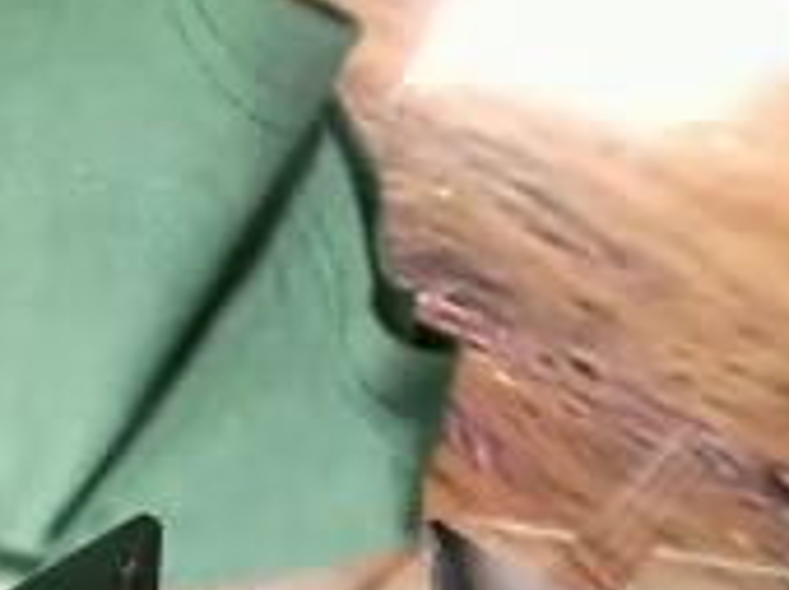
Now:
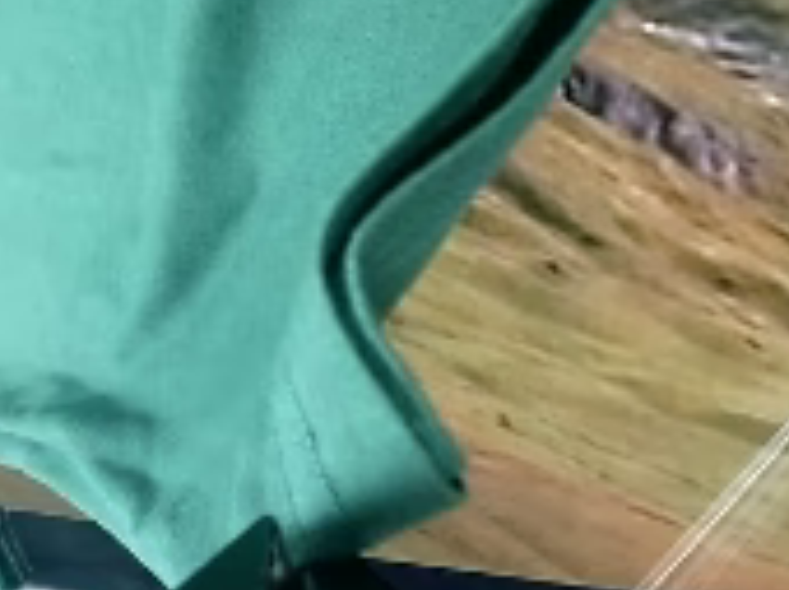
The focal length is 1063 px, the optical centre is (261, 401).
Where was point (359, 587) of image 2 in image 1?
on the gripper
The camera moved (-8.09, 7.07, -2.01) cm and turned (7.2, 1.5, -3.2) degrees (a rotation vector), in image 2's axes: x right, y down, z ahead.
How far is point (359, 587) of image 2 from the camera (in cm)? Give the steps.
Same point in image 1: it moves with the camera, so can't triangulate
Depth by eye ≈ 16.0 cm
